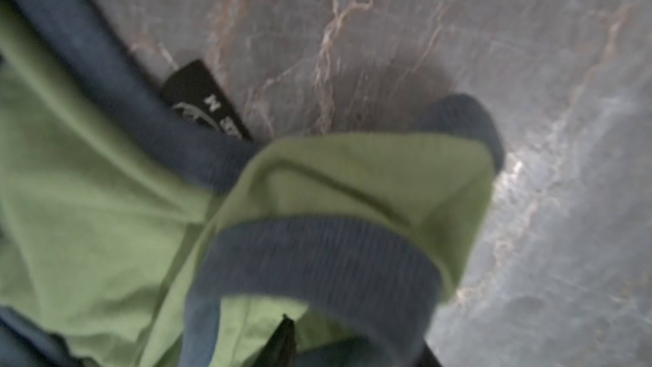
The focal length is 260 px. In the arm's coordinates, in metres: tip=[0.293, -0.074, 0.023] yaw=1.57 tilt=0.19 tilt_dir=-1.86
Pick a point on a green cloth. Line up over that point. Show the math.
Green cloth: at (107, 227)
Where the gripper would land: (351, 295)
Error right in the image ≈ -0.088 m
Error up in the image ≈ 0.033 m
Image right, in the arm's axes = (cos(yaw), sin(yaw)) = (cos(1.57), sin(1.57)) = (0.001, 1.000)
Image up, in the arm's axes = (-sin(yaw), cos(yaw)) = (-1.000, 0.001)
Move = error right × image right + error up × image up = -0.088 × (0.001, 1.000) + 0.033 × (-1.000, 0.001) = (-0.033, -0.088) m
New position = tip + move = (0.293, -0.074) + (-0.033, -0.088) = (0.260, -0.162) m
Distance to move = √((-0.033)² + (-0.088)²) = 0.094 m
Lined up before the move (within 0.02 m)? 0.094 ≥ 0.02, so no
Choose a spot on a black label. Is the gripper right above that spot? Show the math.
Black label: at (191, 91)
Where the gripper would land: (351, 295)
Error right in the image ≈ -0.053 m
Error up in the image ≈ 0.077 m
Image right, in the arm's axes = (cos(yaw), sin(yaw)) = (cos(1.57), sin(1.57)) = (0.001, 1.000)
Image up, in the arm's axes = (-sin(yaw), cos(yaw)) = (-1.000, 0.001)
Move = error right × image right + error up × image up = -0.053 × (0.001, 1.000) + 0.077 × (-1.000, 0.001) = (-0.077, -0.053) m
New position = tip + move = (0.293, -0.074) + (-0.077, -0.053) = (0.216, -0.127) m
Distance to move = √((-0.077)² + (-0.053)²) = 0.093 m
Lined up (within 0.02 m)? 0.093 ≥ 0.02, so no
